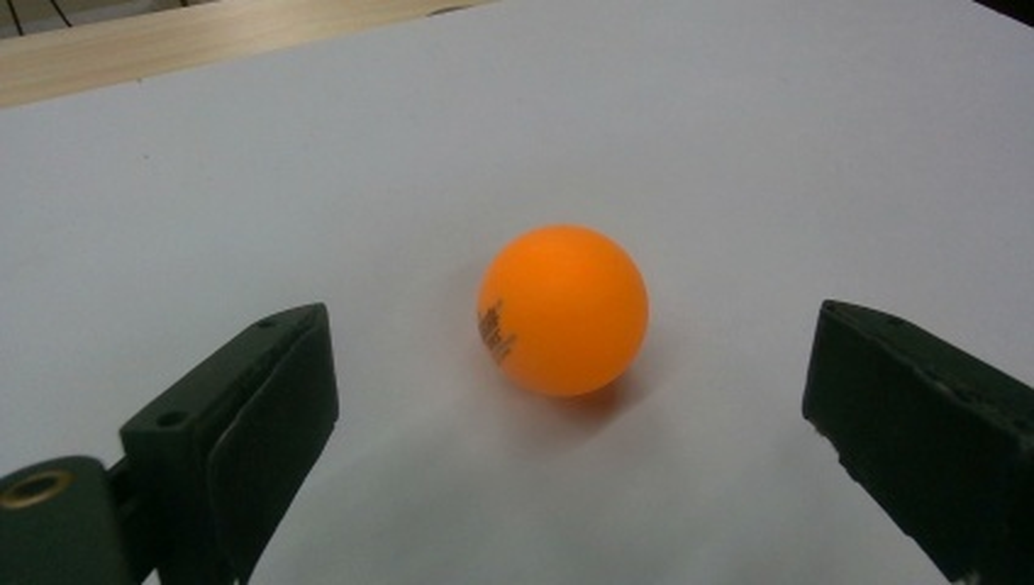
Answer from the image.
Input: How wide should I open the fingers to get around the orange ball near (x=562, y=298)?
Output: roughly 0.037 meters
